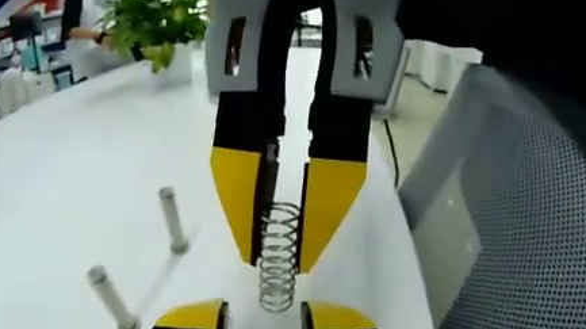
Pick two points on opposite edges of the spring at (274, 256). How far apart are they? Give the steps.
Real size ≈ 1.5 cm
Edge pixels: (260, 256), (297, 258)
Size in pixels = √((297 − 260)² + (258 − 256)²) = 37 px
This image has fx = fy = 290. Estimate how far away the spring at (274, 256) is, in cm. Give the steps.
Distance from the camera = focal length × real size / size in pixels = 290 × 1.5 / 37 = 11.8 cm
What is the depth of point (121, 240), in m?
0.23
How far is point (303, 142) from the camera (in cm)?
41.2
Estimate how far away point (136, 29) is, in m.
0.67
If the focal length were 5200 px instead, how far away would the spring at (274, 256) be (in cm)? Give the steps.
Distance from the camera = focal length × real size / size in pixels = 5200 × 1.5 / 37 = 210.8 cm
